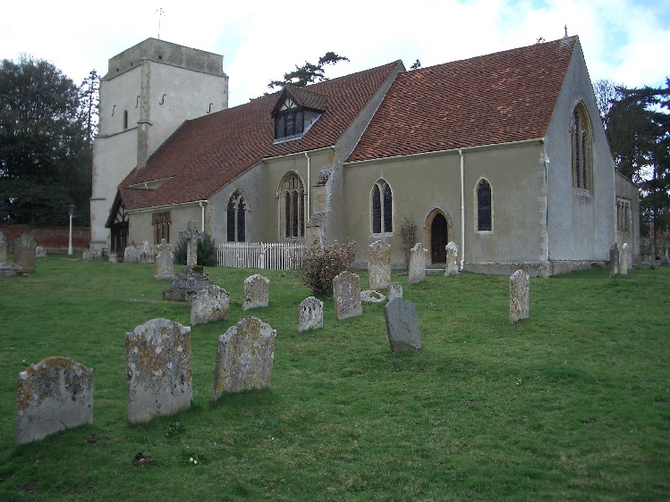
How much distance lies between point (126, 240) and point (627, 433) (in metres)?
31.6

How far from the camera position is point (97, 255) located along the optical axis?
3548 cm

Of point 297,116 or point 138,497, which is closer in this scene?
point 138,497

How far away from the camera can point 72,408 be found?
6.89 meters

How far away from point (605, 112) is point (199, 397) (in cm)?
4253

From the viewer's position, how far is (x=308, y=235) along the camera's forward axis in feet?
84.1

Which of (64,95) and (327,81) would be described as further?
(64,95)

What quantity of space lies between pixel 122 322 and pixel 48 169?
42655 mm

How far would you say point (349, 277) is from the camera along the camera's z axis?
13711 mm

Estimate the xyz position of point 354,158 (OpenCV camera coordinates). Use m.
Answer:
(0.80, -3.79, 25.97)

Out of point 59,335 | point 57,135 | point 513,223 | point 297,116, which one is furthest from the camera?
point 57,135

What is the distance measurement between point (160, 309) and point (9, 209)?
1530 inches

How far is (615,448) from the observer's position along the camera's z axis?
6.53 m

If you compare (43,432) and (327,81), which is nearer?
(43,432)

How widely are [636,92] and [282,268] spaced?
31.4 m

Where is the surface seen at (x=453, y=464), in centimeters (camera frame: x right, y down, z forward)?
(118, 214, 634)

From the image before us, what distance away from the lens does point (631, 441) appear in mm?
6674

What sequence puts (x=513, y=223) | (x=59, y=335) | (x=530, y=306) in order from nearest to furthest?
(x=59, y=335) < (x=530, y=306) < (x=513, y=223)

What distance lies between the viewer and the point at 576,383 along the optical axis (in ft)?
28.6

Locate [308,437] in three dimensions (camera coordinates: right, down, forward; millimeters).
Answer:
(-303, 2109, 7184)

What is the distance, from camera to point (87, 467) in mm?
6232

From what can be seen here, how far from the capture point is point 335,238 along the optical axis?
26000mm

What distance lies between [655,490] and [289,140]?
24565 mm
